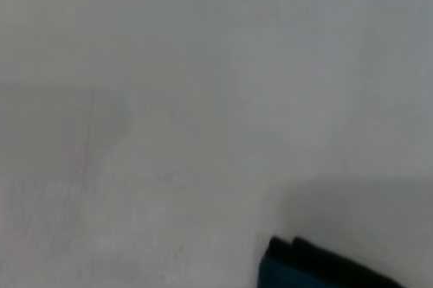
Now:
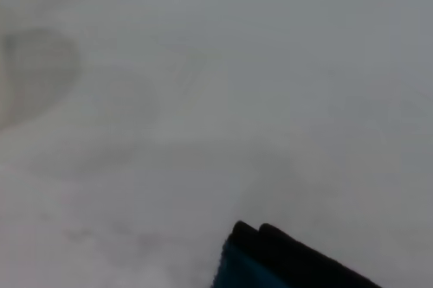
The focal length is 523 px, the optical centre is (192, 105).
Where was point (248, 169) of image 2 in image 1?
[40, 166]
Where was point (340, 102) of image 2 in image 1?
[112, 78]
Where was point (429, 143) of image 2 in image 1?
[190, 97]
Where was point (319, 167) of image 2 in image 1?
[103, 145]
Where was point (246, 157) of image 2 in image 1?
[36, 155]
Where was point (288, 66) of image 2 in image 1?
[59, 53]
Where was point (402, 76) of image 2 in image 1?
[161, 40]
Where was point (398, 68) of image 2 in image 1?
[157, 33]
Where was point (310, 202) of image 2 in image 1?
[101, 180]
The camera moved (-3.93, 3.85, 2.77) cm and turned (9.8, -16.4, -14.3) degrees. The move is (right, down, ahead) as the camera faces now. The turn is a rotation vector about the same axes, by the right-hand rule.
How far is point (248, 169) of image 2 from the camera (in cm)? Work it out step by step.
In image 1: (40, 166)
Lens distortion: small
Without the rotation = (40, 166) rotated by (-9.8, 16.4, 14.3) degrees = (169, 233)
Parallax in x = 169 - 248 = -79 px
Pixels from centre = 169 - 192 = -23 px
Depth = (focal length * move right - pixels from centre * move ahead) / parallax = (523 * (-3.93) - (-23) * 2.77) / (-79) = (-2055.39 - (-63.71)) / (-79) = -1991.68 / (-79) = 25.2 cm
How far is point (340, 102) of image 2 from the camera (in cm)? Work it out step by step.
In image 1: (112, 78)
Lens distortion: small
Without the rotation = (112, 78) rotated by (-9.8, 16.4, 14.3) degrees = (259, 167)
Parallax in x = 259 - 340 = -81 px
Pixels from centre = 259 - 192 = 67 px
Depth = (focal length * move right - pixels from centre * move ahead) / parallax = (523 * (-3.93) - 67 * 2.77) / (-81) = (-2055.39 - 185.59) / (-81) = -2240.98 / (-81) = 27.7 cm
